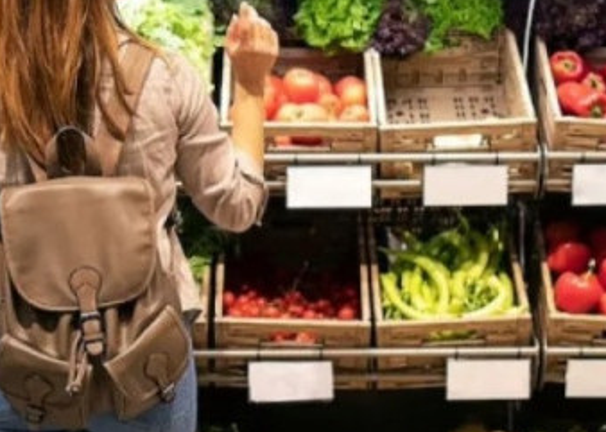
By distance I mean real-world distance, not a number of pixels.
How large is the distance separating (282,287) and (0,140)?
5.14ft

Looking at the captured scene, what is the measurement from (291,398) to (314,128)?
660 millimetres

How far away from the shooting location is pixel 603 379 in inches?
143

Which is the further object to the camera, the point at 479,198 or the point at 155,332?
the point at 479,198

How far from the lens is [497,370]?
142 inches

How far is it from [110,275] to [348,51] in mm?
1631

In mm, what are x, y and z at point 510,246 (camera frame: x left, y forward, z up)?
(-549, 3916, -81)

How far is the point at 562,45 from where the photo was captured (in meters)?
3.94

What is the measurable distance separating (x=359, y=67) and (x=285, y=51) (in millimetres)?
206

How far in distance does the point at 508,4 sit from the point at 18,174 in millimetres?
1910

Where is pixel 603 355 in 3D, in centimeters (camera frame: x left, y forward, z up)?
(-74, 364, -34)

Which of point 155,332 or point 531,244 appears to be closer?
point 155,332

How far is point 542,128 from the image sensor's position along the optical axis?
12.1ft

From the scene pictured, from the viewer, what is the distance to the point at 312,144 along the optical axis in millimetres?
3583

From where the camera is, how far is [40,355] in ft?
8.05

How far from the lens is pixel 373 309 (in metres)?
3.69

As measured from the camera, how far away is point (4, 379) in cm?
249

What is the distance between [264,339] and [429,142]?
0.63m

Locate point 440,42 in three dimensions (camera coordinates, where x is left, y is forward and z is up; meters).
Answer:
(-0.36, 3.84, 0.46)

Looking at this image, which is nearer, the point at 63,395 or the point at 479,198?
the point at 63,395

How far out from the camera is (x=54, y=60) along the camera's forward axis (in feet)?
7.86
